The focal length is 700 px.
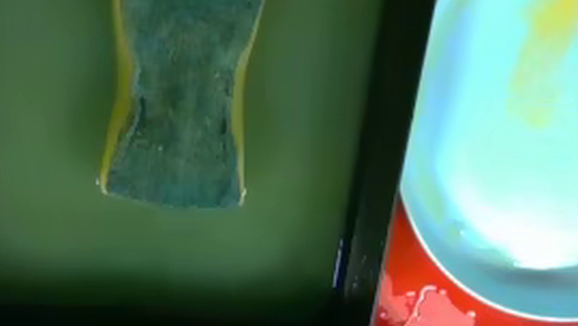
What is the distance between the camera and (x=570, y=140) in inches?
12.37

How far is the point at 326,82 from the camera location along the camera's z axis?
0.285m

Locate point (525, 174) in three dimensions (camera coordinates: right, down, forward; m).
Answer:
(0.103, 0.006, 0.315)

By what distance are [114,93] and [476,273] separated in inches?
6.98

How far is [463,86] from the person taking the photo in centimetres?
29.8

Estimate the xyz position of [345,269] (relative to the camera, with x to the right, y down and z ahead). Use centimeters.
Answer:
(2.4, 4.6, 30.2)

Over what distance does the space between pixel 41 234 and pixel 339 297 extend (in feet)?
0.427

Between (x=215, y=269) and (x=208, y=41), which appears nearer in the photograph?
(x=208, y=41)

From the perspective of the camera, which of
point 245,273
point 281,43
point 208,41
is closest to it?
point 208,41

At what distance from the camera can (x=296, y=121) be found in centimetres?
28.7

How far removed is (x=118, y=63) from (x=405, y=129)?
11.1cm

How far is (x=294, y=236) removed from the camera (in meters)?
0.300

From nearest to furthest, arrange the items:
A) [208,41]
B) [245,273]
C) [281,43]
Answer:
[208,41], [281,43], [245,273]

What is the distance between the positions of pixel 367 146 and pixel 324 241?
0.150 feet

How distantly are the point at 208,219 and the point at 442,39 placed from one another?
12.0 centimetres

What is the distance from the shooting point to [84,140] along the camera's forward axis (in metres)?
0.273

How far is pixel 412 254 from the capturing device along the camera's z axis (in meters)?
0.317

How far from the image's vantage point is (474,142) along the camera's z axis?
0.306m

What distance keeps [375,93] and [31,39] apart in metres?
0.136

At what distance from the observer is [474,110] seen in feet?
0.991

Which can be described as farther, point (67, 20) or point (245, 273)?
point (245, 273)

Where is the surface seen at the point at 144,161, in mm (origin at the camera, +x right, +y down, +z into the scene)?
(-54, 0, 257)

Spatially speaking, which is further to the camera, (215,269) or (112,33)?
(215,269)
